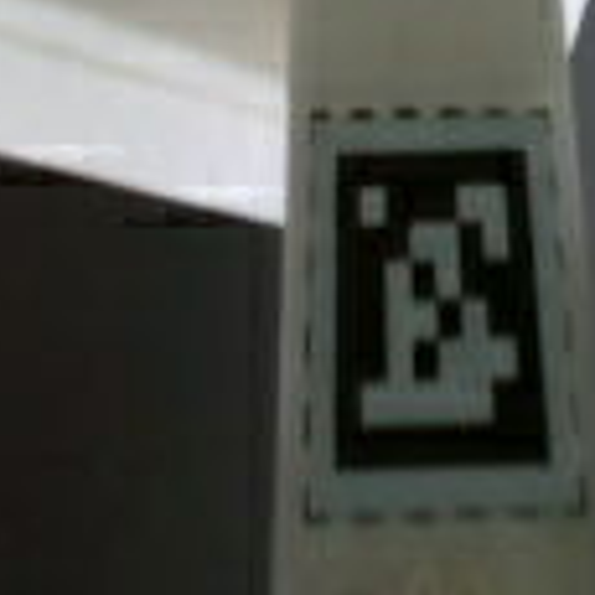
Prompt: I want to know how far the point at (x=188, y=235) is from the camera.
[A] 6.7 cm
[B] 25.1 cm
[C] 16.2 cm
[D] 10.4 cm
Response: B

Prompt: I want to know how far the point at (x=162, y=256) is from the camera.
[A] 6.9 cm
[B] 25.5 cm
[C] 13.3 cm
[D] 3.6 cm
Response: B

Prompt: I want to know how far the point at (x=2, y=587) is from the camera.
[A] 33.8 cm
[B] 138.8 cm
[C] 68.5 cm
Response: A

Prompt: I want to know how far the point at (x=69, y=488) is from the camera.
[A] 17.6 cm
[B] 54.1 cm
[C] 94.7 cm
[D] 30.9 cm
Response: D

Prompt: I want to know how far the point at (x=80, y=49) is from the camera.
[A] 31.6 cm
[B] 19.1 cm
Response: B

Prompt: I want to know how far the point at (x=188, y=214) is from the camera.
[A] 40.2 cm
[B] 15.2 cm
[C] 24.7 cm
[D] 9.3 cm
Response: C

